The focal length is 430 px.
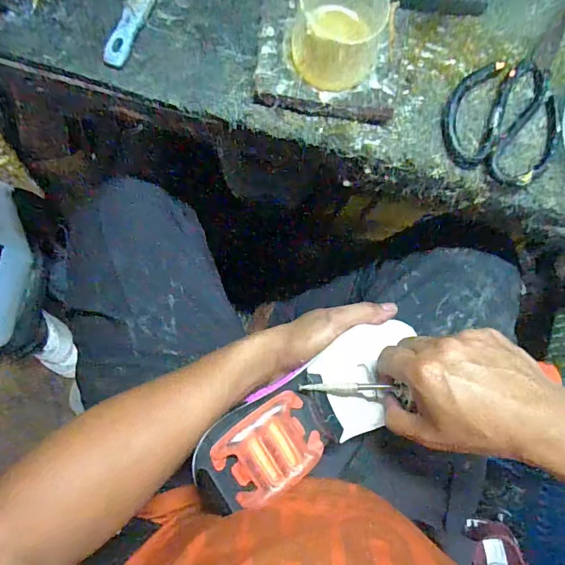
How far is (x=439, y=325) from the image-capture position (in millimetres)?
448

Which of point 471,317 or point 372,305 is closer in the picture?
point 372,305

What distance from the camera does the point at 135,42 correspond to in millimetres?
389

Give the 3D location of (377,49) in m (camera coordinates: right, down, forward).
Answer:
(0.078, -0.186, 0.394)

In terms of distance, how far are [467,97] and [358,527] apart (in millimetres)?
372

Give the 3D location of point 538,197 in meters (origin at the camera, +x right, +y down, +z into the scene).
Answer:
(0.225, -0.070, 0.398)

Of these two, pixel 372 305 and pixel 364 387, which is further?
pixel 372 305

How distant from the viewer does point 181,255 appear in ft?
1.451

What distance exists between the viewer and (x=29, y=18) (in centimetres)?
38.6

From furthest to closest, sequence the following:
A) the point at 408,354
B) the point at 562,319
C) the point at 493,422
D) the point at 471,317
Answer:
1. the point at 562,319
2. the point at 471,317
3. the point at 408,354
4. the point at 493,422

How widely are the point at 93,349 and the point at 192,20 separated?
0.298 meters

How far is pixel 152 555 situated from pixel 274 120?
0.361 meters

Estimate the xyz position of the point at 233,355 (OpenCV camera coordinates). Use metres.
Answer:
(-0.042, 0.064, 0.357)

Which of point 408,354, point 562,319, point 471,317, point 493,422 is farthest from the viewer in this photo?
point 562,319

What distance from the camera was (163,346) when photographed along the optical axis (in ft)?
1.379

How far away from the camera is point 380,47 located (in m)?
0.396

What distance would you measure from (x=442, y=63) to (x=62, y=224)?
14.63 inches

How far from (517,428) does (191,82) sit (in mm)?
371

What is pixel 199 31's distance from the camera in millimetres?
403

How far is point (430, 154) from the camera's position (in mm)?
395

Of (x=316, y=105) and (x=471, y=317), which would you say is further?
(x=471, y=317)

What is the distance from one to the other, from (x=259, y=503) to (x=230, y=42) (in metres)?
0.382

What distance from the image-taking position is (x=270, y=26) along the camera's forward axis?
0.400 m
